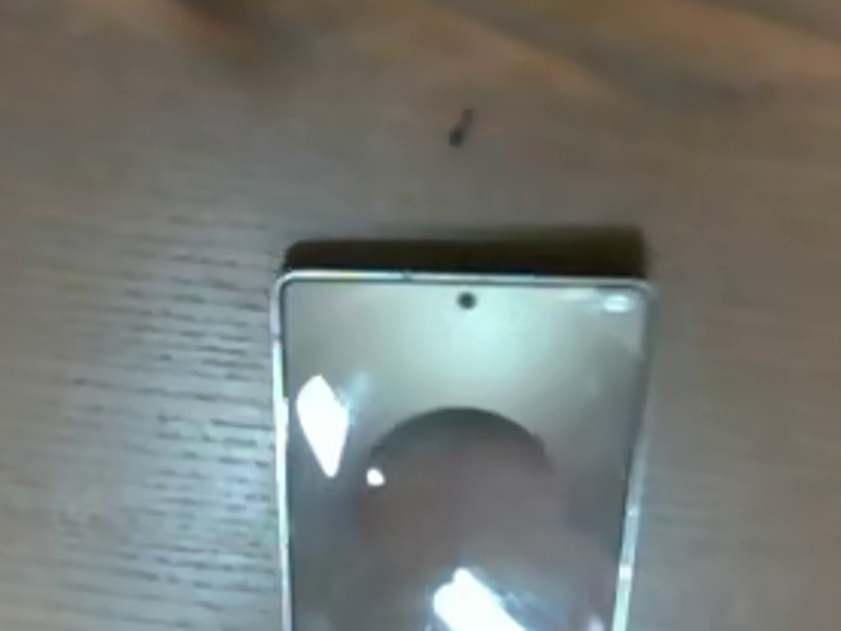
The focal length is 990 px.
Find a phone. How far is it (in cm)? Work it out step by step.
Pixel: (459, 380)
Endpoints: (282, 571), (625, 580)
Span in pixels = √((625 − 282)² + (580 − 571)²) = 343 px
Actual span ≈ 7.8 cm
Depth = focal length × actual span ÷ span in pixels = 990 × 7.8 ÷ 343 = 22.5 cm
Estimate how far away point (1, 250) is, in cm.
20.1
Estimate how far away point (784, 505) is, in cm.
23.3
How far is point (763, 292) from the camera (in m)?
0.213
